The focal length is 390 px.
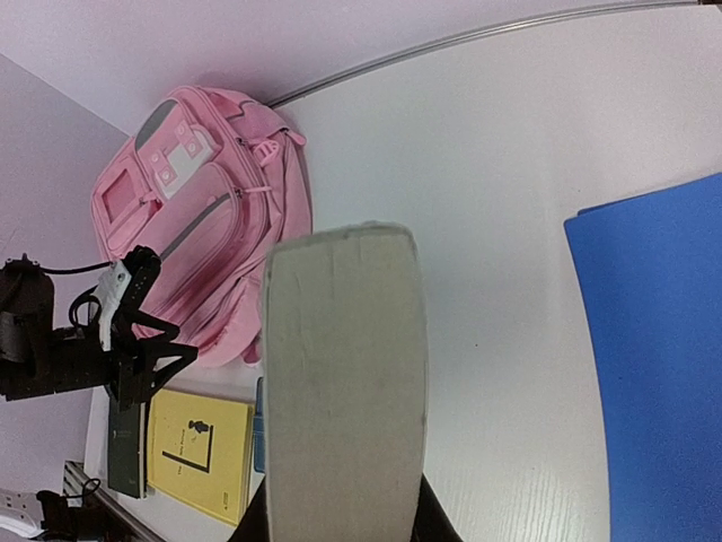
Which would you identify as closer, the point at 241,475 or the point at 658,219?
the point at 658,219

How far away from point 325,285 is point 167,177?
1.718 feet

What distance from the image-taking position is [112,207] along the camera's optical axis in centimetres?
54.8

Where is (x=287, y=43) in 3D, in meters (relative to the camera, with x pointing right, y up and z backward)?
(-0.102, 0.354, -0.528)

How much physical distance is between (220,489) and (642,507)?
42.0cm

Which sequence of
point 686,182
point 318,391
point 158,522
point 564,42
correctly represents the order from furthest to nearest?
point 158,522
point 564,42
point 686,182
point 318,391

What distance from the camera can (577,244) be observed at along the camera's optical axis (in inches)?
11.57

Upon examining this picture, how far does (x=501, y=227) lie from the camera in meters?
0.339

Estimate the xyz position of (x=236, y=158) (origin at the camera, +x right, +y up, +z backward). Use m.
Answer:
(-0.150, 0.146, -0.472)

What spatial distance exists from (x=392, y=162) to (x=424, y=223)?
97mm

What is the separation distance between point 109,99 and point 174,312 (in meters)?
0.569

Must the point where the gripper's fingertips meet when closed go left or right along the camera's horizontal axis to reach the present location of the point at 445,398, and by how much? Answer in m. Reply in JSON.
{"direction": "right", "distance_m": 0.076}

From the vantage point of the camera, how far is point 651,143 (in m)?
0.278

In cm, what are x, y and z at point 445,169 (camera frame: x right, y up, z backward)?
(9.7, 10.7, -39.2)

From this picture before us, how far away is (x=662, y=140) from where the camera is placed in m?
0.272

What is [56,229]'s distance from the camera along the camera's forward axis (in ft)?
2.099

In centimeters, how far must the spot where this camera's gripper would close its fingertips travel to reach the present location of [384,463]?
4.2

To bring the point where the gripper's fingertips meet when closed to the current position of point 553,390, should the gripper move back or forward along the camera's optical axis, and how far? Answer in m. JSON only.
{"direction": "forward", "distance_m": 0.174}

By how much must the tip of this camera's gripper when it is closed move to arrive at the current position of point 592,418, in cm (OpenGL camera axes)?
(18.1, -6.0, -15.0)

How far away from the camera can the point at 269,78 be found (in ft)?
1.984

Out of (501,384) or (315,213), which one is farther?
(315,213)

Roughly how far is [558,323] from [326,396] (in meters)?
0.284

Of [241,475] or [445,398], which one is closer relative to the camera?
[445,398]

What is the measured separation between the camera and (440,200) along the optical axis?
0.383 meters

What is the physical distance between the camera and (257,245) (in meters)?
0.429

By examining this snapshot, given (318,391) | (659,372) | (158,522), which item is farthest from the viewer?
(158,522)

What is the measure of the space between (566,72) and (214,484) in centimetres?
61.9
